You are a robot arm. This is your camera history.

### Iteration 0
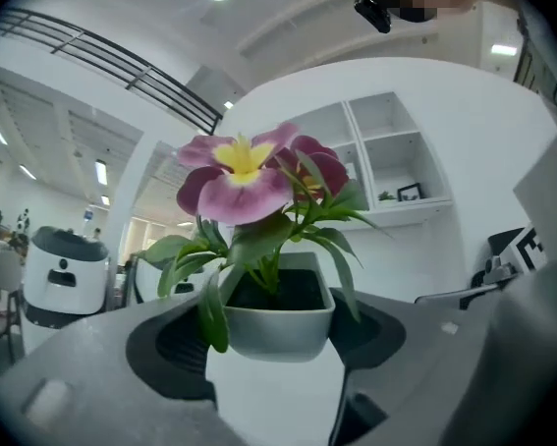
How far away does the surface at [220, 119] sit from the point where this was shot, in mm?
2257 millimeters from the camera.
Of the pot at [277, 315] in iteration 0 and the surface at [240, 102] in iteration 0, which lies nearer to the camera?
Should be the pot at [277, 315] in iteration 0.
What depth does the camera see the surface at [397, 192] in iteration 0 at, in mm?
I'd say 630 millimeters.

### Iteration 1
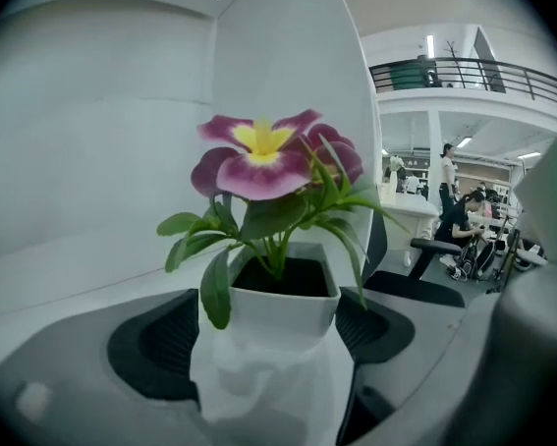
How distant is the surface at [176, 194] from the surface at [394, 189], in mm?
Close to 1707 millimeters.
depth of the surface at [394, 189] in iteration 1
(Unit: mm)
About 1261 millimeters.
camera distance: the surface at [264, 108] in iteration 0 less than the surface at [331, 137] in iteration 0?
No
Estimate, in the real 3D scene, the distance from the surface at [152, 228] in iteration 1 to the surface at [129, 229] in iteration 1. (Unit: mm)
That's roughly 39 millimeters.
